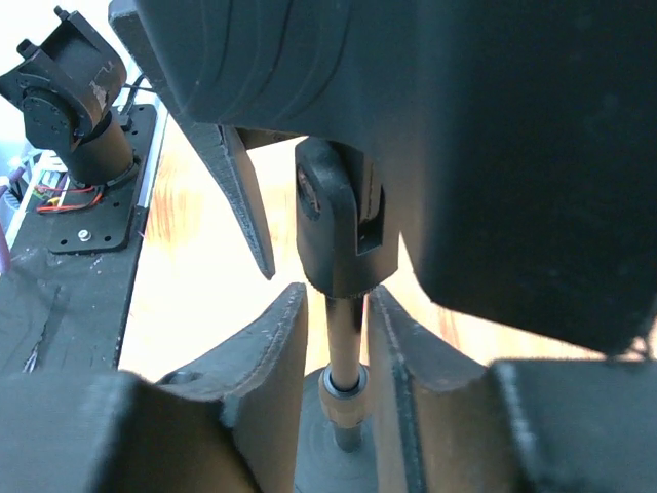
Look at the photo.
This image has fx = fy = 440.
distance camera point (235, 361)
0.084 m.

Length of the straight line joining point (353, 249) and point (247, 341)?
0.032 m.

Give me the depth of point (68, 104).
0.348 m.

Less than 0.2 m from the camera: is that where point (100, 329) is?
No.

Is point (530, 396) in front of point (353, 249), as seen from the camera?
Yes.

